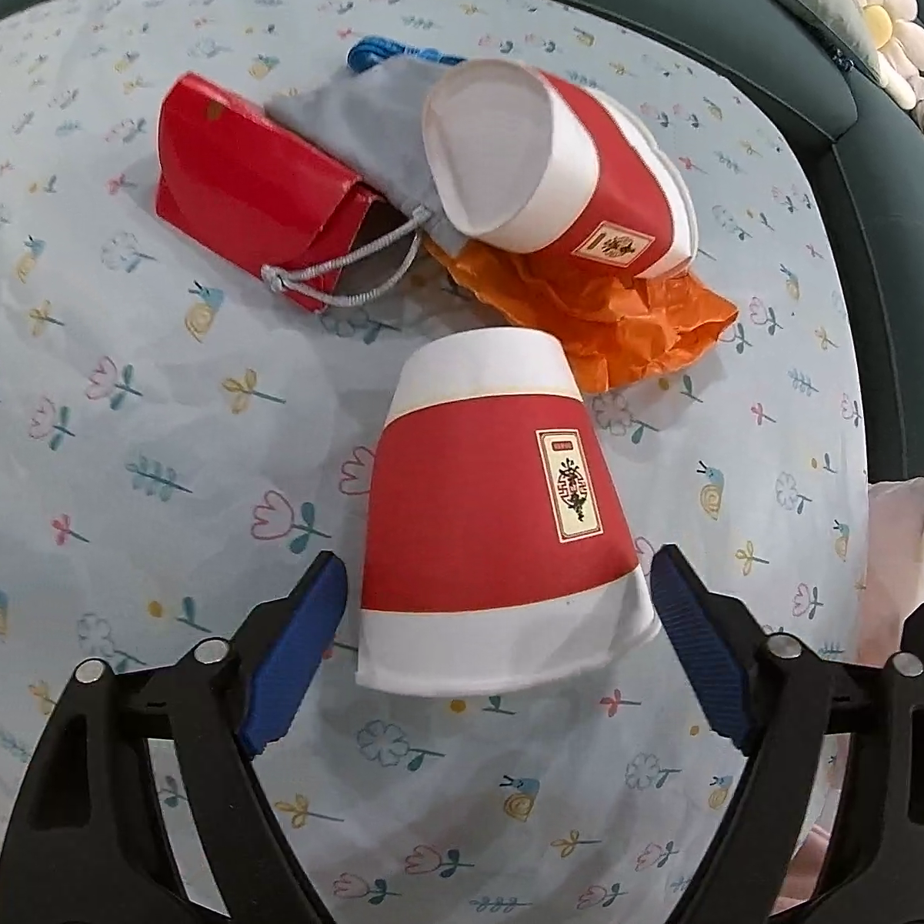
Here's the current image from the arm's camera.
Question: Report the depth value at the inverted paper cup. Give it in metres. Return JSON.
Answer: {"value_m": 0.102}

Question: Let me know the depth of the tablecloth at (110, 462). Give it in metres. Return JSON.
Answer: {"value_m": 0.113}

Question: Any idea how wide the inverted paper cup is, in metres? Return JSON.
Answer: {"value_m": 0.066}

